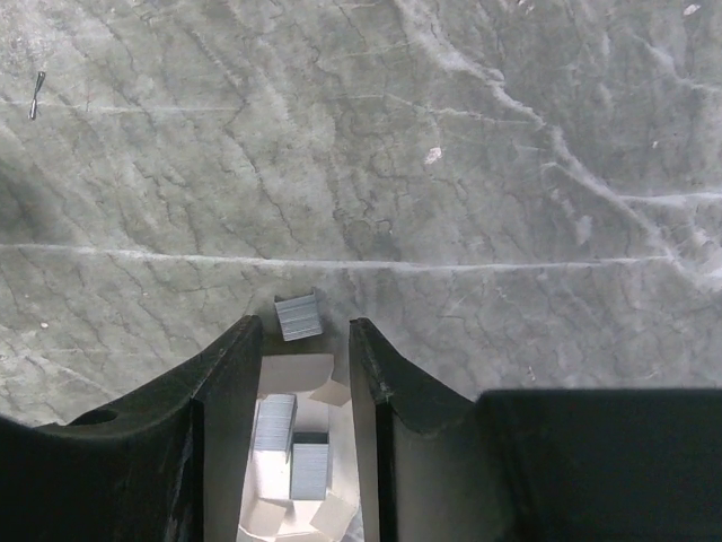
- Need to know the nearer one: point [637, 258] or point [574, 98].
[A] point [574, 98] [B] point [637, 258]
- A
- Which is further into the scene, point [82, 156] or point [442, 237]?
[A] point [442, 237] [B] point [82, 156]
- A
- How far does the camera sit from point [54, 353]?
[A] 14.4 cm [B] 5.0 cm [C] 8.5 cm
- A
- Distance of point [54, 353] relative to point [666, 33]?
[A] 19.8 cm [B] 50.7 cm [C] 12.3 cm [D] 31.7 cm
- A
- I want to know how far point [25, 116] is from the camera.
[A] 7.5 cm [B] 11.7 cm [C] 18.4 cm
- B
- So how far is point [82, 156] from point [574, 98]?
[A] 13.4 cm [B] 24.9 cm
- A
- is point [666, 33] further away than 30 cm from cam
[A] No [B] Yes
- A
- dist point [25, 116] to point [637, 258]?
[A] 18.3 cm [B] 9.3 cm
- A
